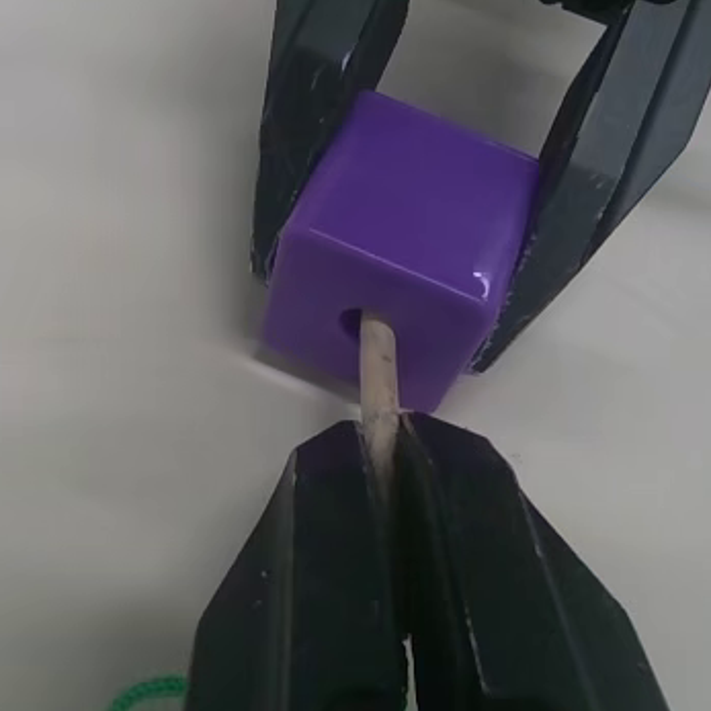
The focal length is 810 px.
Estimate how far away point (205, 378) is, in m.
0.121
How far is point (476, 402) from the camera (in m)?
0.126
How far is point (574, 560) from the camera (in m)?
0.070
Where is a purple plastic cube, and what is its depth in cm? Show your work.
Position in the image: (406, 232)
Opposite edges: (293, 208), (504, 296)
Size in the image = √((504 − 293)² + (296 − 208)²) = 229 px
Actual size ≈ 2.9 cm
Distance = focal length × actual size ÷ size in the image = 810 × 2.9 ÷ 229 = 10.3 cm
